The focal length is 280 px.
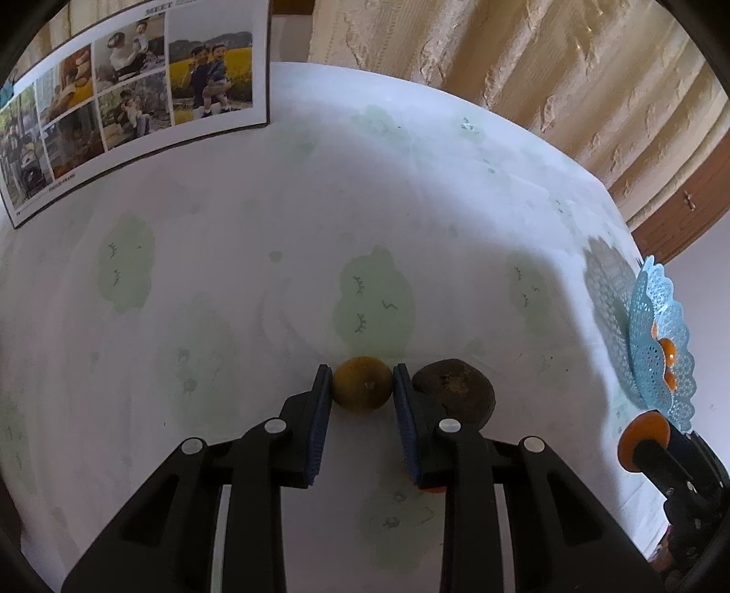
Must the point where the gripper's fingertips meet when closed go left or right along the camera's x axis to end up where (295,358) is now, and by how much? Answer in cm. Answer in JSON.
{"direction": "left", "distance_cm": 3.1}

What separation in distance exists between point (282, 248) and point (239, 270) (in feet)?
0.09

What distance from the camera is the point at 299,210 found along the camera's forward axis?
0.16 meters

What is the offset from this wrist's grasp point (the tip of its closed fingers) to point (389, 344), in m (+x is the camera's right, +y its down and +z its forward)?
(0.014, -0.013, 0.012)

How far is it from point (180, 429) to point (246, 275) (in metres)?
0.09

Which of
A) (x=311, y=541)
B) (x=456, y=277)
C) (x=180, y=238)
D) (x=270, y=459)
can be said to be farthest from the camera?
(x=456, y=277)

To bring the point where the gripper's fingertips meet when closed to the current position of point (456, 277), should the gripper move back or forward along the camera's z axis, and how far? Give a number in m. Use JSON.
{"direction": "forward", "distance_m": 0.039}

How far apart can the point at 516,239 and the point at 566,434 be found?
0.517 feet

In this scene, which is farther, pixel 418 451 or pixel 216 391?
pixel 216 391

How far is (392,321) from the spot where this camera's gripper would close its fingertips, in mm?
34

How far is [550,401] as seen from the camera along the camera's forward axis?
0.489ft

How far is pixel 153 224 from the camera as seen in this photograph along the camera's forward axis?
13.7 centimetres

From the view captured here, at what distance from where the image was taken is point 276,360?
12.5 centimetres

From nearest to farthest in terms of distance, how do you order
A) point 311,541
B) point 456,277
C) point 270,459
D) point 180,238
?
point 270,459 → point 311,541 → point 180,238 → point 456,277

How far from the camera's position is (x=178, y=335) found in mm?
117

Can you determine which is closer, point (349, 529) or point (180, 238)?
point (349, 529)

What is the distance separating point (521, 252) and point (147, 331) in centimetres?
25.8

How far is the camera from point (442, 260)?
0.17 m

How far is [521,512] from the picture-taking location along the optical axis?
0.05 meters

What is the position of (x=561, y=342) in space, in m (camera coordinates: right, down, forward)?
(0.150, 0.031, 0.172)

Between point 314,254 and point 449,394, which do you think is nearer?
point 449,394

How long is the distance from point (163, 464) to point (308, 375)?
80 mm

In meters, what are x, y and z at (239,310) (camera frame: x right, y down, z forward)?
(-0.061, 0.004, 0.131)

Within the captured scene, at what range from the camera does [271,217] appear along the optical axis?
6.19 inches

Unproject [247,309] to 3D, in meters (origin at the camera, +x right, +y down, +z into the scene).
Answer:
(-0.057, 0.004, 0.132)

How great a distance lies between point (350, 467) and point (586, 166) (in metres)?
0.90

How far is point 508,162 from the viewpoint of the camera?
25.8cm
